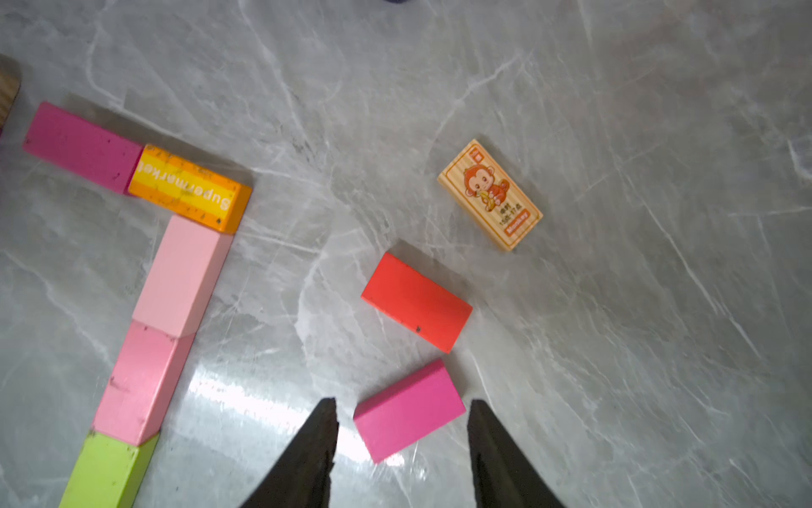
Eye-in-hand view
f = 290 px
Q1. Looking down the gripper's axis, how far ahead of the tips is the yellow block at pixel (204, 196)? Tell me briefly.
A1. 0.094 metres forward.

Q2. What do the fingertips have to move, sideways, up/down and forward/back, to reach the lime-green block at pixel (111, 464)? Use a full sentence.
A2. It's 0.162 metres to the left, 0.080 metres down and 0.028 metres forward.

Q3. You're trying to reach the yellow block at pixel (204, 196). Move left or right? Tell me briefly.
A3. That's left.

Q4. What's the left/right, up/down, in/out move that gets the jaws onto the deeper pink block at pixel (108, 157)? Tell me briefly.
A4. 0.167 metres to the left, 0.061 metres up and 0.101 metres forward.

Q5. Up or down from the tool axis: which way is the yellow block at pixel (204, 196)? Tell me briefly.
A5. Move up.

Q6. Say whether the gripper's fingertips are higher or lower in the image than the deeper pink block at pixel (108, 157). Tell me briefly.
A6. In the image, the gripper's fingertips appear lower than the deeper pink block at pixel (108, 157).

